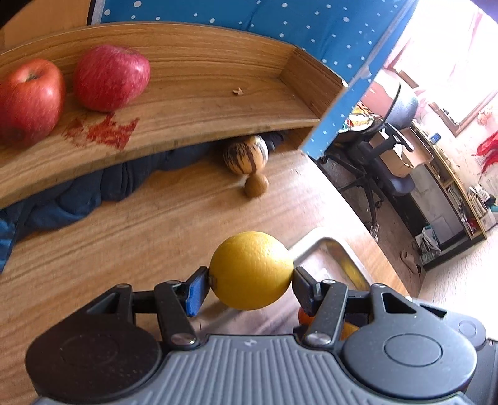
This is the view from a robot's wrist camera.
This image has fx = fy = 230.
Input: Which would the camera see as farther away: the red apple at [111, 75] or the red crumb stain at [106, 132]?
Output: The red crumb stain.
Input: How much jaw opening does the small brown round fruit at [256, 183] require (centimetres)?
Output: ~2.7 cm.
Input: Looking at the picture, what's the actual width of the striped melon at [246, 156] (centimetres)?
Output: ~5.0 cm.
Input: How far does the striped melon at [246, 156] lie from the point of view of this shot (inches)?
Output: ~9.7 in.
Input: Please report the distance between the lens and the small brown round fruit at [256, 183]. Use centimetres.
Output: ~25.8 cm.
